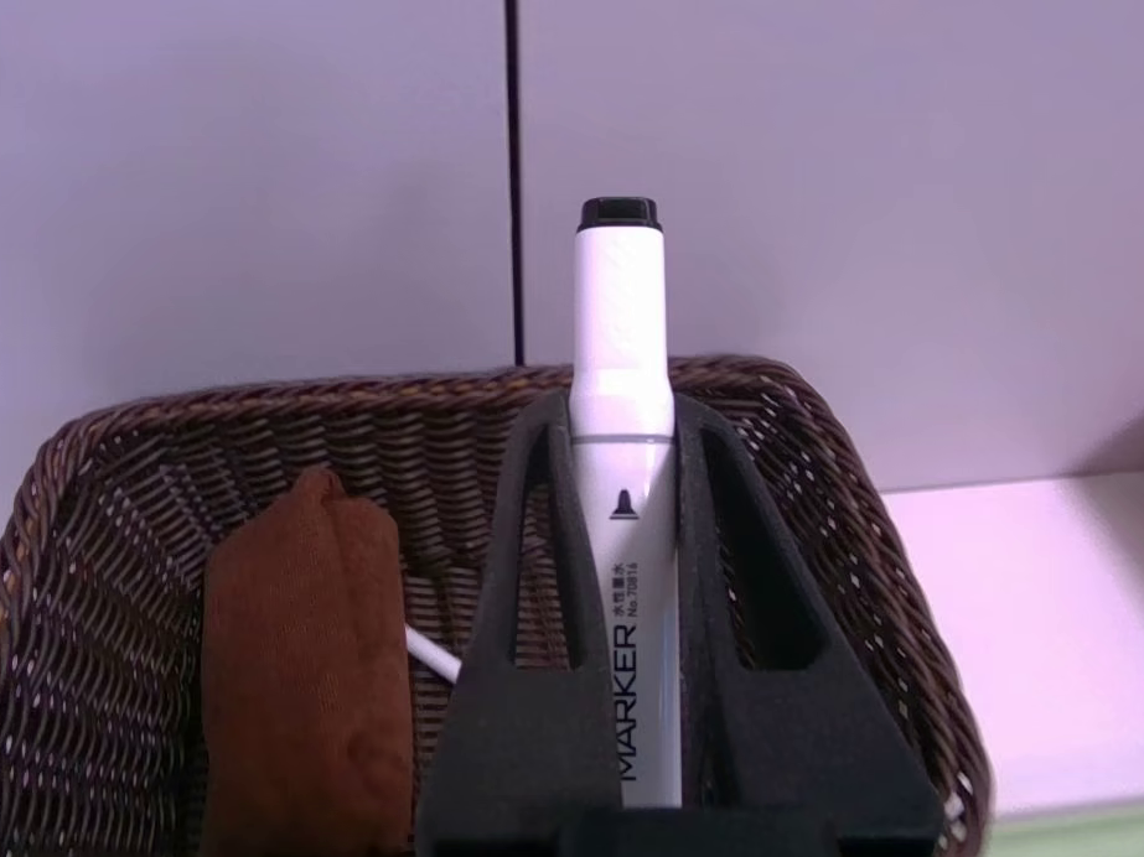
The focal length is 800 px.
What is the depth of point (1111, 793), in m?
0.320
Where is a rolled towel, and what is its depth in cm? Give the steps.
Position in the image: (303, 670)
Opposite edges: (202, 668), (409, 672)
Size in pixels = √((409 - 202)² + (672 - 668)²) = 207 px
True size ≈ 7.3 cm
Distance from the camera = focal length × true size / size in pixels = 800 × 7.3 / 207 = 28.2 cm
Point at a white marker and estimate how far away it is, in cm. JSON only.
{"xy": [622, 372], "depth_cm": 12.1}
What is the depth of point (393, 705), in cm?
28.1
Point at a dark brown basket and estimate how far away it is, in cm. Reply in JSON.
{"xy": [73, 595], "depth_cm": 27.3}
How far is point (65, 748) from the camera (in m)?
0.254
